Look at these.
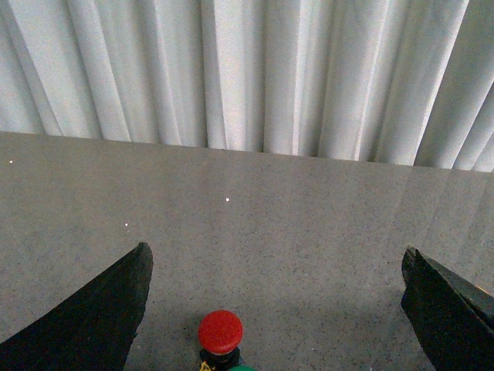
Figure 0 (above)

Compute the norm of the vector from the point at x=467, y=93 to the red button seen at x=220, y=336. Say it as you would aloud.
Sixty-three centimetres
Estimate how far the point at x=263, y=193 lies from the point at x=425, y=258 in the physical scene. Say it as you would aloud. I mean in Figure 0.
Fifty centimetres
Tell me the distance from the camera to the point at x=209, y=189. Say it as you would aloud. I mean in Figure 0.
Sixty centimetres
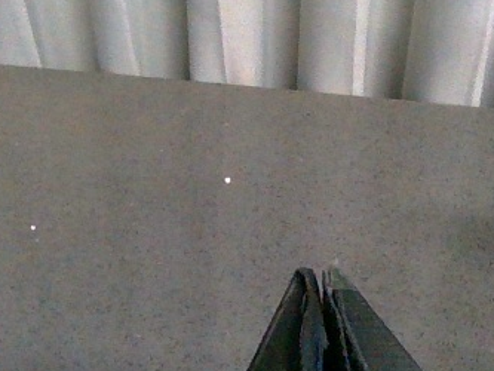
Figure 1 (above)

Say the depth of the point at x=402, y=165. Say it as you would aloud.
Fifty-nine centimetres
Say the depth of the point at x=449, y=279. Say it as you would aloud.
Forty-five centimetres
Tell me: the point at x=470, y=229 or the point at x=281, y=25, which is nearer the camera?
The point at x=470, y=229
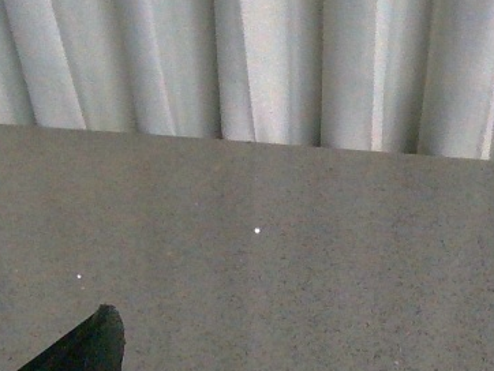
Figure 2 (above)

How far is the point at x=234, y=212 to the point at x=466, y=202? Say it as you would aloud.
Twenty-six centimetres
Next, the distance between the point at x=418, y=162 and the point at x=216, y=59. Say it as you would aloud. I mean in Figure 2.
Twenty-nine centimetres
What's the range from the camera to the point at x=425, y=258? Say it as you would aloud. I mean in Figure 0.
Nine centimetres
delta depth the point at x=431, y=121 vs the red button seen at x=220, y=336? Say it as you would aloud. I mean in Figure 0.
Thirty-nine centimetres
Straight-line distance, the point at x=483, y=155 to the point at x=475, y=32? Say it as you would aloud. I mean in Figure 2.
Seventeen centimetres
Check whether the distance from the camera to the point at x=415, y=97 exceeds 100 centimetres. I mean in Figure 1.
No
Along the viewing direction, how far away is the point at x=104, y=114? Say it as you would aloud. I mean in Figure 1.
Sixty-nine centimetres
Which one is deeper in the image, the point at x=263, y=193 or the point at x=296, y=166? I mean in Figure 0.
The point at x=296, y=166
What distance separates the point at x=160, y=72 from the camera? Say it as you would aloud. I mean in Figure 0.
Sixty-five centimetres
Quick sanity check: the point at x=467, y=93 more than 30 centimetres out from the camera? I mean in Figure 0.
Yes
